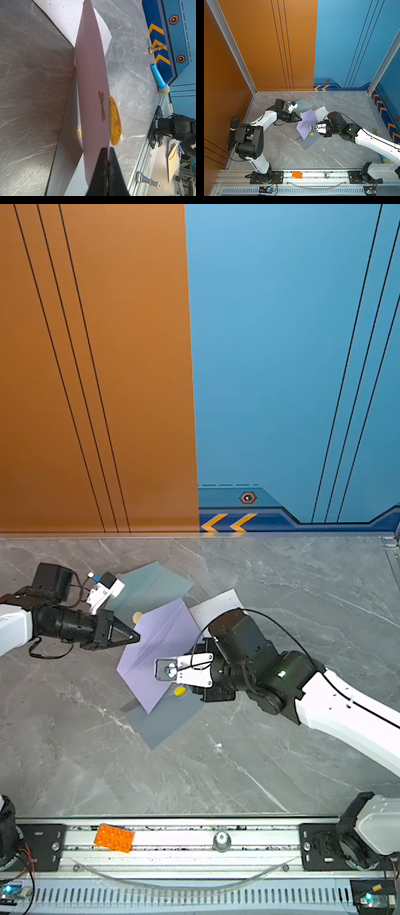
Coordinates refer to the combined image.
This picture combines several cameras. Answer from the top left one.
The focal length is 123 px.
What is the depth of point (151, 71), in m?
0.59
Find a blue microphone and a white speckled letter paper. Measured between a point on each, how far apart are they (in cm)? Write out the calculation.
Blue microphone: pixel (159, 79), depth ≈ 59.8 cm
White speckled letter paper: pixel (61, 5), depth ≈ 22.7 cm
Offset across the image ≈ 35.5 cm
Depth offset = 59.8 − 22.7 = 37.1 cm
Straight-line distance = √(offset across the image² + depth offset²) = √(35.5² + 37.1²) = 51.3 cm
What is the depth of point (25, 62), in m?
0.17
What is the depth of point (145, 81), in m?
0.51
